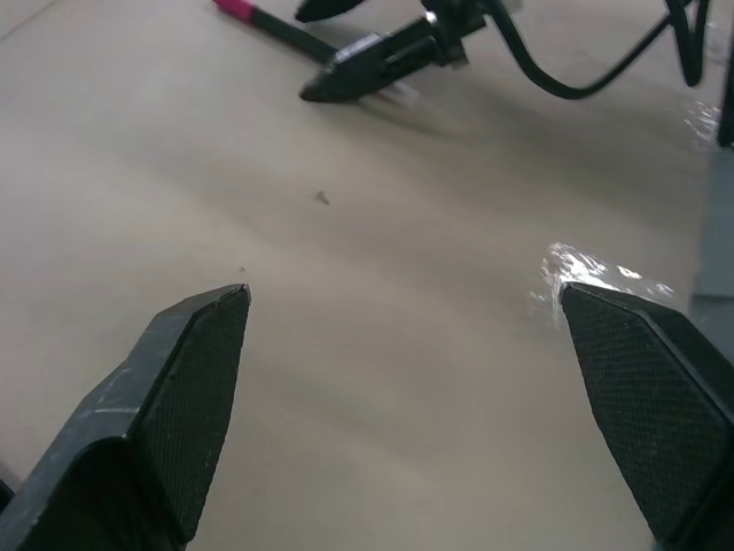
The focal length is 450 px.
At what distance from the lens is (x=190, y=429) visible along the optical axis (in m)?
0.067

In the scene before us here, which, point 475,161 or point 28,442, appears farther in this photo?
point 475,161

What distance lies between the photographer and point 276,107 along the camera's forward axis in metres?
0.221

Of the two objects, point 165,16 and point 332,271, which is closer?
point 332,271

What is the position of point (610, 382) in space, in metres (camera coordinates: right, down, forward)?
(0.044, 0.019, 0.080)

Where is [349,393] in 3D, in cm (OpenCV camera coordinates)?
(-0.6, 3.9, 15.2)

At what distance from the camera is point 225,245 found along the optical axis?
0.184 meters

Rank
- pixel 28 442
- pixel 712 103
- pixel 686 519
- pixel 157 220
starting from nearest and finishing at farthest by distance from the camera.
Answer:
pixel 686 519, pixel 28 442, pixel 157 220, pixel 712 103

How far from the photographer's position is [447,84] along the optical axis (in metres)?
0.235

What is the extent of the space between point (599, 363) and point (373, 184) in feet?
0.457

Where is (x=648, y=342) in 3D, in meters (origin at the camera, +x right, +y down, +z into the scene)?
(0.044, 0.010, 0.070)

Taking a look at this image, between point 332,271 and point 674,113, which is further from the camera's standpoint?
point 674,113

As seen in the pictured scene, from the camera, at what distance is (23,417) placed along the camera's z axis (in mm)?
146

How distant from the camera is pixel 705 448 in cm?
5.8

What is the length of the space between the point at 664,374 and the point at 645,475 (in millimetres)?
17

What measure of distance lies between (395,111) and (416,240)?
7.5 centimetres

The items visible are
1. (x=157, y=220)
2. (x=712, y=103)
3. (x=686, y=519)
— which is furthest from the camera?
(x=712, y=103)

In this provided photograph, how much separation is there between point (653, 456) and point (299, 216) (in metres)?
0.154

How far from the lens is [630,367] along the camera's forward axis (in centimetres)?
7.4

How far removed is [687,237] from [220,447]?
0.715 feet

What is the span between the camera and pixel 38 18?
239 millimetres

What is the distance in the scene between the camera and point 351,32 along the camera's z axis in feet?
0.821

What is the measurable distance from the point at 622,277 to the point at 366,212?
0.112m
